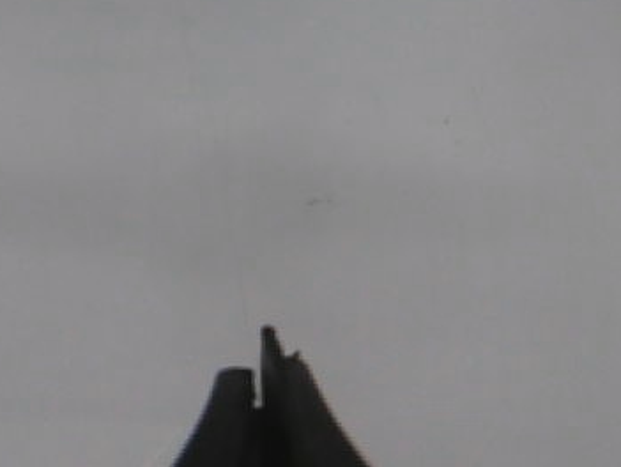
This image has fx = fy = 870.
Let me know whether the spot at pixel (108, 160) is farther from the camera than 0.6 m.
no
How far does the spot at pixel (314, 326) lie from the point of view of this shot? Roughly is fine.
0.33 m
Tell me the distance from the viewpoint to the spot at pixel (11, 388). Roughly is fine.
0.33 m
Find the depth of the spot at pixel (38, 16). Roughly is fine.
0.29 m
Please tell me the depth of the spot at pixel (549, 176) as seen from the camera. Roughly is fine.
0.32 m
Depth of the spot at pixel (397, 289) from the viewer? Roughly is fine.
0.33 m
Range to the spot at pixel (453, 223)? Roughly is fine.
0.32 m
